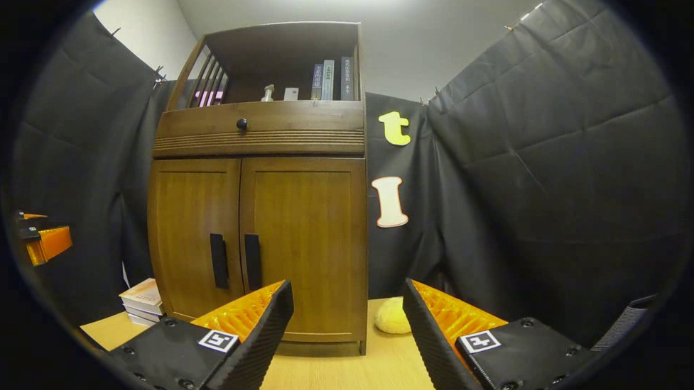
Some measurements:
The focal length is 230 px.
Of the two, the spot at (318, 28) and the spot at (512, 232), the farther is the spot at (512, 232).
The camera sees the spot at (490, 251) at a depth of 86.4 cm.
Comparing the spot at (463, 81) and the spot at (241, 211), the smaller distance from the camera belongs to the spot at (241, 211).
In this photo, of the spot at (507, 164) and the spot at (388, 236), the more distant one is the spot at (388, 236).
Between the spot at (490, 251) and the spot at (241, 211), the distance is 99.6 cm.
